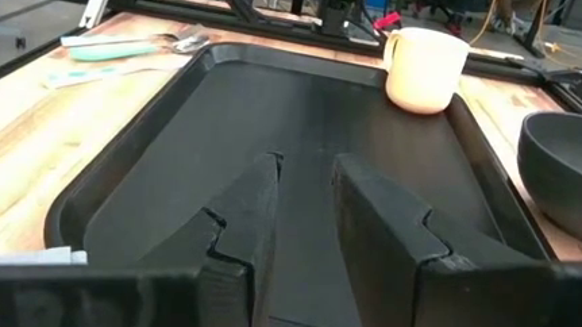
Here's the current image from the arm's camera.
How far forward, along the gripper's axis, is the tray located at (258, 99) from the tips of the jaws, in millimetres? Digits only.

402

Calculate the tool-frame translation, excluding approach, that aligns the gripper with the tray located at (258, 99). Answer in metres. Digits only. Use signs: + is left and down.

(+0.030, +0.127)

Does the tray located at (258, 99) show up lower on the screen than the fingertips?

no

